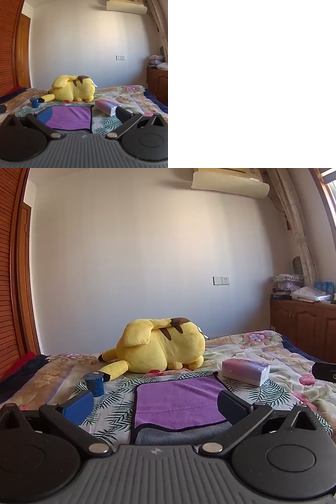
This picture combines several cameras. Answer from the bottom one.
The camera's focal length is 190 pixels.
Question: The point at (x=153, y=282) further away than the leaf-print sheet near (x=114, y=409)? (Y/N)
Answer: Y.

Question: Checking: how far is the point at (x=155, y=482) from my camera right now?
Answer: 1.7 in.

Question: How far does the point at (x=274, y=432) sit from the leaf-print sheet near (x=114, y=409)?
Answer: 18.8 in.

Question: depth from camera for the point at (x=193, y=381)
Answer: 23.8 in.

Question: distance from the point at (x=193, y=381) to the point at (x=114, y=272)?
Answer: 54.1 in.

Question: How far is the point at (x=114, y=272) from me, looking through this camera?
Answer: 64.2 in.

Question: please estimate depth for the point at (x=274, y=432)
Answer: 2.5 in.

